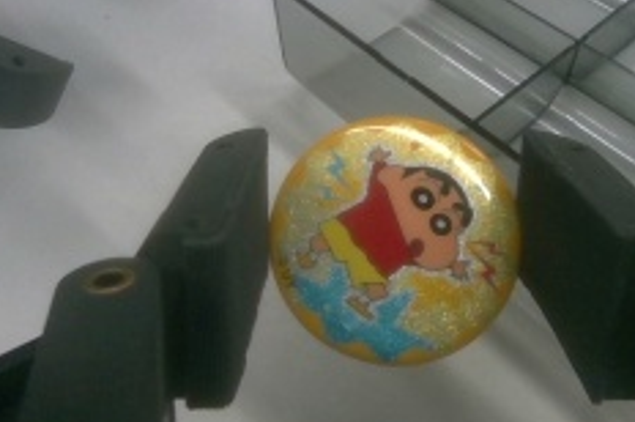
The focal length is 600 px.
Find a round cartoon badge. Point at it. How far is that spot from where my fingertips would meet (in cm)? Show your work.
Where the fingertips would meet: pixel (388, 169), depth ≈ 11.2 cm
Round cartoon badge: pixel (392, 223), depth ≈ 8.5 cm
Ahead = object depth - fingertip depth = 8.5 - 11.2 = -2.7 cm
Right of the fingertips ≈ -0.1 cm
Down from the fingertips ≈ 0.6 cm
Total distance = sqrt(ahead^2 + right^2 + down^2) = sqrt((-2.7)^2 + (-0.1)^2 + 0.6^2) = 2.8 cm
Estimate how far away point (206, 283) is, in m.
0.068
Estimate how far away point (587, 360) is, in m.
0.074
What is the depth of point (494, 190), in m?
0.088
